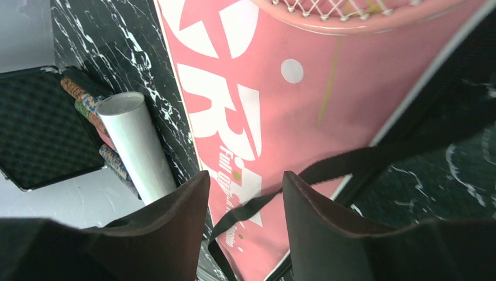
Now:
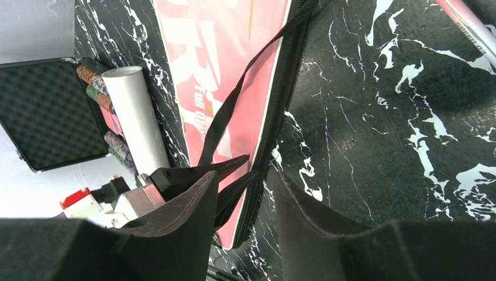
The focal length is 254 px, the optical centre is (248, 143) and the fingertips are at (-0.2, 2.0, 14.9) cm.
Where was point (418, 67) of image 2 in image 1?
out of view
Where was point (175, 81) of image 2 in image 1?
[194, 133]
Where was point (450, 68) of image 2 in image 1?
out of view
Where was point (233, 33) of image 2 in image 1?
[290, 112]
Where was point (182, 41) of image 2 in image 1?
[206, 95]
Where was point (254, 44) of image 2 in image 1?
[324, 132]
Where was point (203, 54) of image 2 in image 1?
[238, 119]
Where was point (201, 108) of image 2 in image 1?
[226, 171]
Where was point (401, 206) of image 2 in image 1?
out of view
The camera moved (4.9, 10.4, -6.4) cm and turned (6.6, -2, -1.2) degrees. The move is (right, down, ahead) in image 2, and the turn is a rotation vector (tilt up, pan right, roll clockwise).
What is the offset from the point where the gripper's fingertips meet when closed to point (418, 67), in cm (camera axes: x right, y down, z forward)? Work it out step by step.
Same point in image 1: out of view, so can't triangulate
Depth ≈ 15.7 cm
Right of the camera ≈ 10.7 cm
Down from the camera ≈ -4.7 cm
From the fingertips = (right, down, depth) − fingertips = (10.7, -4.7, 15.7) − (-0.2, 2.0, 14.9) = (10.9, -6.7, 0.8) cm
If I closed now, would that point be between the fingertips? no
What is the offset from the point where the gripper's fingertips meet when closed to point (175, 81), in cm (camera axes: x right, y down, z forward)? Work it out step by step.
Same point in image 1: (194, 133)
Lens distortion: small
With the camera's turn undone = (194, 133) rotated by (-6.6, 2, 1.2) degrees = (203, 161)
Disparity in y = 161 − 81 = 80 px
Pixels from centre = 161 − 143 = 18 px
Depth = (focal length × move down − pixels from centre × move ahead) / disparity = (254 × 10.4 − 18 × (-6.4)) / 80 = (2641.6 − (-115.2)) / 80 = 2756.8 / 80 = 34.5 cm
Right of the camera = (x − centre x) × depth / focal length = (175 − 248) × 34.5 / 254 = -9.9 cm
Down from the camera = (y − centre y) × depth / focal length = (81 − 143) × 34.5 / 254 = -8.4 cm
From the fingertips = (right, down, depth) − fingertips = (-9.9, -8.4, 34.5) − (-0.2, 2.0, 14.9) = (-9.7, -10.4, 19.6) cm
If I closed now, would that point be between the fingertips? no
